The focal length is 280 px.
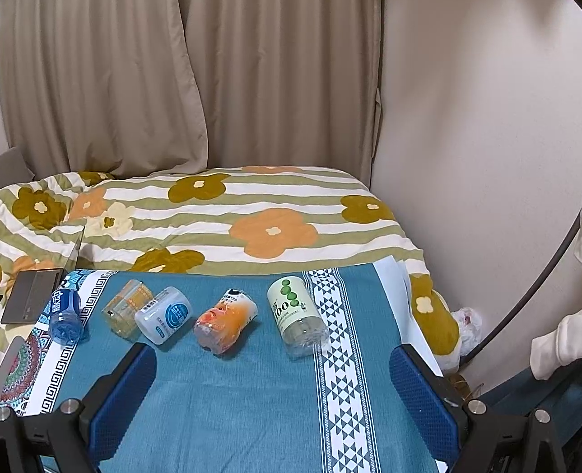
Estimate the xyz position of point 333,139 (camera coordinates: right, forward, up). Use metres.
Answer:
(0.240, 1.475, 0.541)

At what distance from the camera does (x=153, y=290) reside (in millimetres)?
446

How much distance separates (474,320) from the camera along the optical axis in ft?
2.26

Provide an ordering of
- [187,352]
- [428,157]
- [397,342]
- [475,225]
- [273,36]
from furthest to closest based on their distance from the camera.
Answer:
1. [273,36]
2. [428,157]
3. [475,225]
4. [397,342]
5. [187,352]

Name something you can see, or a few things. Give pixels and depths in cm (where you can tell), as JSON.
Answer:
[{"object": "orange cup", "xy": [225, 319], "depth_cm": 34.3}, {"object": "open laptop", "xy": [31, 294]}, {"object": "pale blue cup", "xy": [164, 315], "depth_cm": 34.1}, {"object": "yellow-orange cup", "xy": [128, 306], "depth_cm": 34.9}, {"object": "white-green cup", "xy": [295, 315], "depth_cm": 35.1}, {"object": "teal cloth", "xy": [234, 403], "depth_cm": 29.6}]

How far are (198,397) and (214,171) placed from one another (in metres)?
1.15

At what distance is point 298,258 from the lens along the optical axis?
81.4 cm

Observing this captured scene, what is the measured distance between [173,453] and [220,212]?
2.786ft

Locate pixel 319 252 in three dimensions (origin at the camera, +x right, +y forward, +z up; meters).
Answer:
(0.086, 0.839, -0.047)

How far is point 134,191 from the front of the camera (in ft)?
3.65

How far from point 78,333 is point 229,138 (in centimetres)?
125.6

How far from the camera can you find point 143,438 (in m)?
0.23

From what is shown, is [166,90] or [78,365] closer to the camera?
[78,365]

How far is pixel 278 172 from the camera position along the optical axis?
1302 millimetres

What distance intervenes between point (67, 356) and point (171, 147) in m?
1.21

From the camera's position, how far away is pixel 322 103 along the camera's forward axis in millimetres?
1336

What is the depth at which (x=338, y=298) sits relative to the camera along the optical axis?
0.46m

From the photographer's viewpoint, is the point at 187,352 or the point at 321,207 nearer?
the point at 187,352
